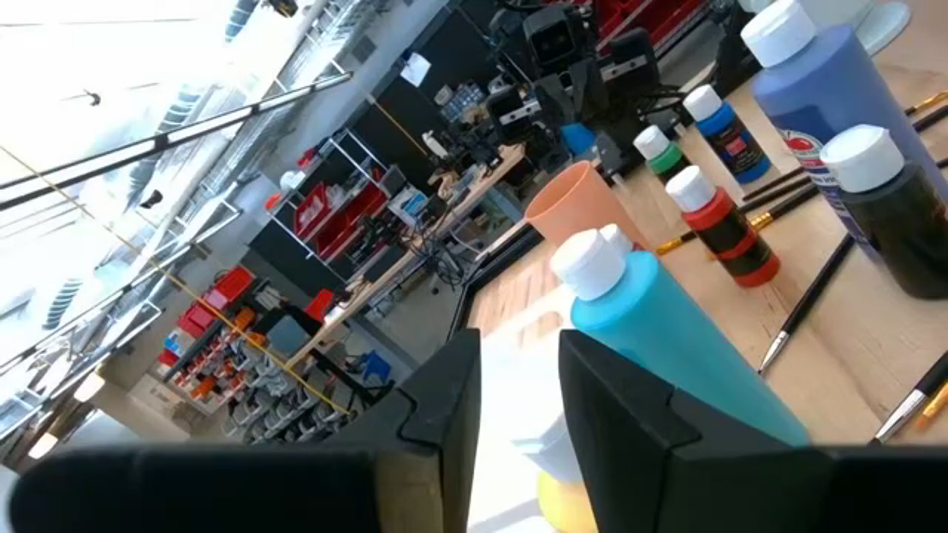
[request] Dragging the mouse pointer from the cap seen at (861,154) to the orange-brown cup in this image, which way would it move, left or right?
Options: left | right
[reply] left
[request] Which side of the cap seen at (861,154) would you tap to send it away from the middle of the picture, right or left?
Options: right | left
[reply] left
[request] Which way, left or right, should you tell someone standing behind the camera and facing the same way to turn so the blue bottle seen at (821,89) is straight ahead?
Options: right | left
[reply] right
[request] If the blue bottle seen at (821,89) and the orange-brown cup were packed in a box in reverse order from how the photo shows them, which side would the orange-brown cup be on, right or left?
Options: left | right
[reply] right
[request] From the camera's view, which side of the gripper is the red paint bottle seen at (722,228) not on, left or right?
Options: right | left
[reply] left
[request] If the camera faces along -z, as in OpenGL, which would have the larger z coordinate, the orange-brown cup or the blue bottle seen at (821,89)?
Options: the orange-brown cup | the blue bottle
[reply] the blue bottle
